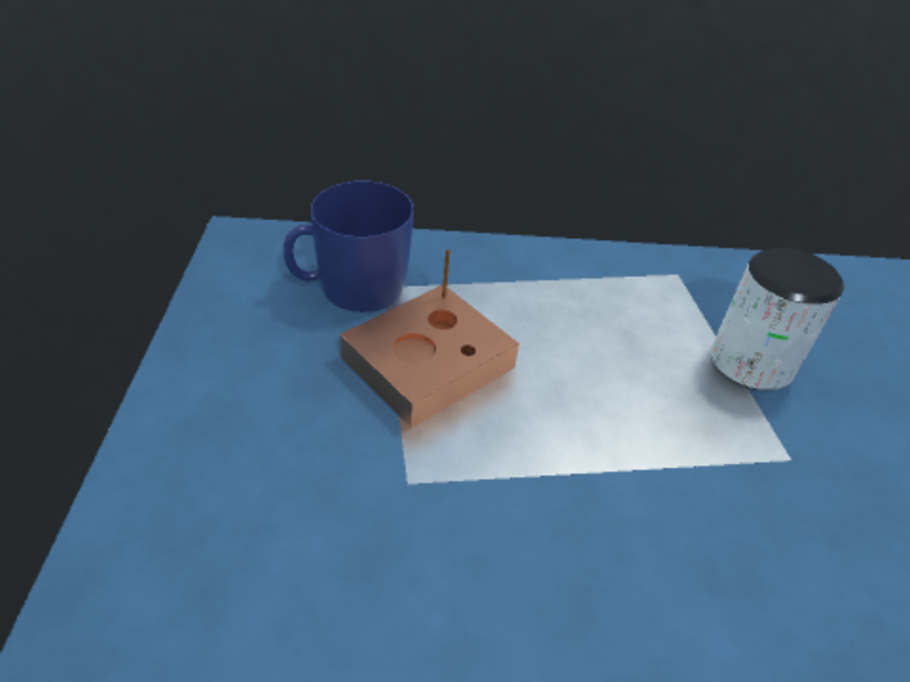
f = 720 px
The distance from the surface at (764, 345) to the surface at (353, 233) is 40.4 cm.
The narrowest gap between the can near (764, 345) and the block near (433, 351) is 18.5 cm.
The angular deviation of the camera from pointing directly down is 47°.
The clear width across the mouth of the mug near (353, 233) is 9.6 cm.
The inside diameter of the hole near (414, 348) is 3.8 cm.
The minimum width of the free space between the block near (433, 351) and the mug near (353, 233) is 2.9 cm.
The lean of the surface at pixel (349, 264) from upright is 3°.
